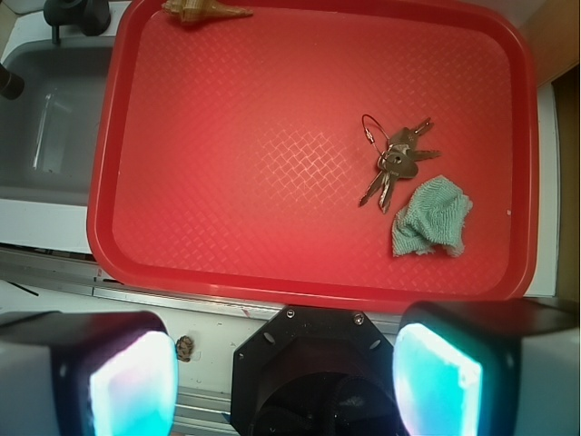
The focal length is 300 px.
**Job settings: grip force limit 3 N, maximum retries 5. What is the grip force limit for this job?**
3 N

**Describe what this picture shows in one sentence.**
A bunch of keys, a crumpled pale green cloth and a shell-like object are on a red tray beside a grey sink, with a black gripper at the bottom of the view.

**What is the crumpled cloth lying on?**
The crumpled cloth is lying on a red tray.

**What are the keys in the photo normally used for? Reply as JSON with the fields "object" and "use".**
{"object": "keys", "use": "opening and closing locks"}

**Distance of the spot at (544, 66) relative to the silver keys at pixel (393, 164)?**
Approximately 18.6 cm.

